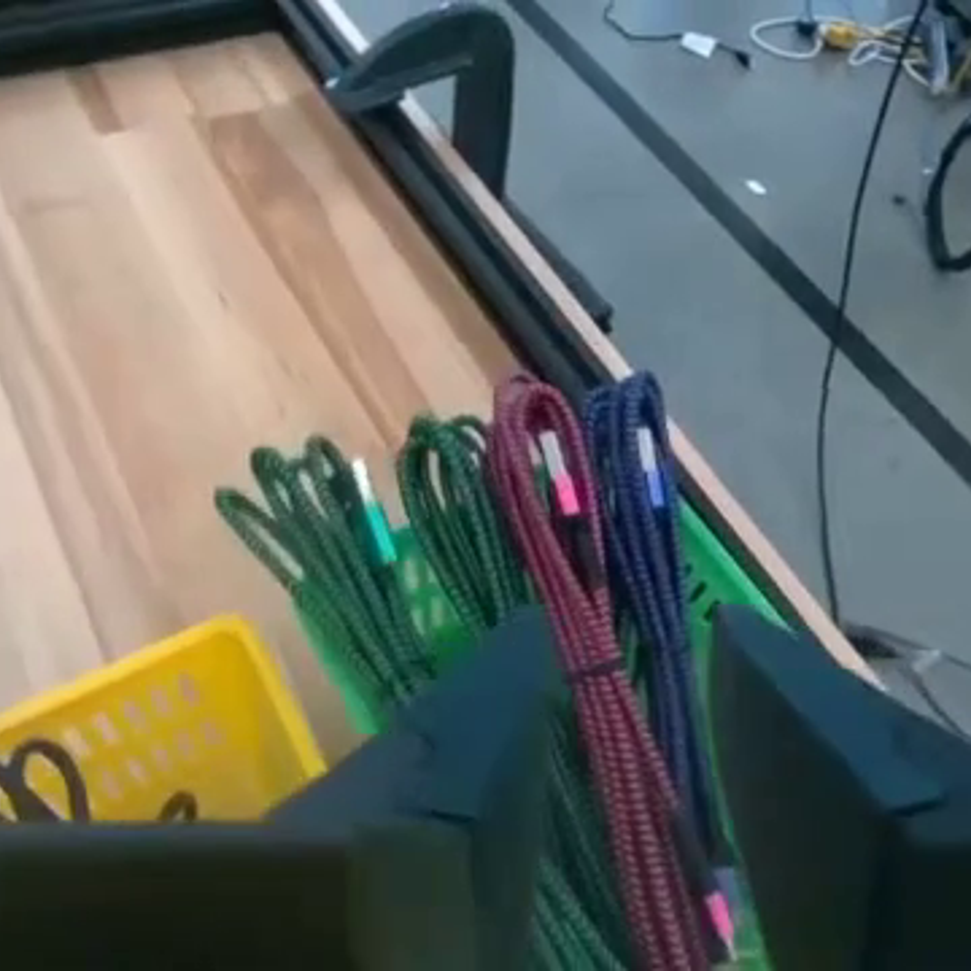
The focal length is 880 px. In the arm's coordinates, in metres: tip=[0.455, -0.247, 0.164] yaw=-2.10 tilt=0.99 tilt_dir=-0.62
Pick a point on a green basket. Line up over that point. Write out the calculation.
Green basket: pixel (713, 578)
Spot straight below the gripper: (507, 908)
Gap right in the picture ≈ 0.053 m
Gap up in the picture ≈ 0.082 m
Picture right, in the arm's axes = (cos(yaw), sin(yaw)) = (cos(-2.10), sin(-2.10)) = (-0.505, -0.863)
Picture up, in the arm's axes = (-sin(yaw), cos(yaw)) = (0.863, -0.505)
Move = gap right × picture right + gap up × picture up = 0.053 × (-0.505, -0.863) + 0.082 × (0.863, -0.505) = (0.044, -0.087) m
Target = tip + move = (0.455, -0.247) + (0.044, -0.087) = (0.499, -0.334) m
Length of the move = √(0.044² + (-0.087)²) = 0.097 m
Lined up to begin with (within 0.02 m)? 0.097 ≥ 0.02, so no
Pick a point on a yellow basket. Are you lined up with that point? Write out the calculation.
Yellow basket: pixel (179, 718)
Spot straight below the gripper: (507, 908)
Gap right in the picture ≈ -0.093 m
Gap up in the picture ≈ 0.038 m
Picture right, in the arm's axes = (cos(yaw), sin(yaw)) = (cos(-2.10), sin(-2.10)) = (-0.505, -0.863)
Picture up, in the arm's axes = (-sin(yaw), cos(yaw)) = (0.863, -0.505)
Move = gap right × picture right + gap up × picture up = -0.093 × (-0.505, -0.863) + 0.038 × (0.863, -0.505) = (0.080, 0.061) m
Target = tip + move = (0.455, -0.247) + (0.080, 0.061) = (0.535, -0.186) m
Length of the move = √(0.080² + 0.061²) = 0.101 m
Lined up (within 0.02 m)? 0.101 ≥ 0.02, so no
